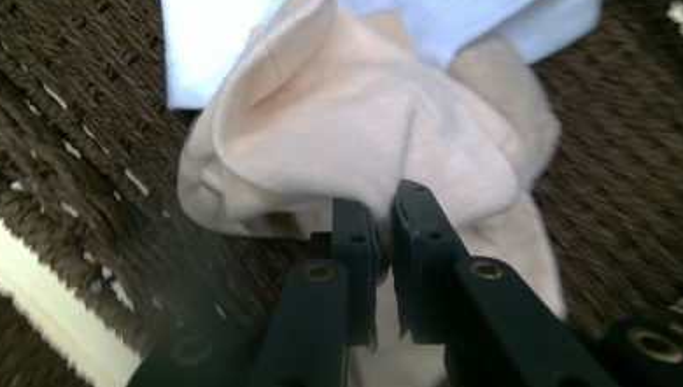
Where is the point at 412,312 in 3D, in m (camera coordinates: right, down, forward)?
(0.015, 0.025, 0.081)

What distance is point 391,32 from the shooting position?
149 millimetres

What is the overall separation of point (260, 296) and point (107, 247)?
2.79 inches

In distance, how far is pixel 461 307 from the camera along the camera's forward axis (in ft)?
0.225

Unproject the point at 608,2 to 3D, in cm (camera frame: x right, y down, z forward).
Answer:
(12.6, -9.0, 17.6)

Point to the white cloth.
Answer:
(464,14)

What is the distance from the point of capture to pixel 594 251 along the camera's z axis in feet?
0.607

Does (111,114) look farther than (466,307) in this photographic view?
Yes

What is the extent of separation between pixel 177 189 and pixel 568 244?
0.189 metres

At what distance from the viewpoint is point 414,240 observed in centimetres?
8.0

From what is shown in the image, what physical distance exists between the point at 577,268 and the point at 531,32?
11.4 cm

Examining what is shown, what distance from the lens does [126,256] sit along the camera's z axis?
0.448 ft

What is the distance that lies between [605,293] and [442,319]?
155 mm

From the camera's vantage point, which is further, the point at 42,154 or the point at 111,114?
the point at 111,114

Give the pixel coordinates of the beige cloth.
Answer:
(324, 121)

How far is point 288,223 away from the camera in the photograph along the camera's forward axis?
0.168 meters

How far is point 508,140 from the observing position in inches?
5.37

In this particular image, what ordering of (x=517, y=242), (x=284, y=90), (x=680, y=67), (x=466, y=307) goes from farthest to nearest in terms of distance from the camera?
(x=680, y=67) > (x=517, y=242) > (x=284, y=90) > (x=466, y=307)

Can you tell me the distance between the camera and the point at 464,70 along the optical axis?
0.489ft
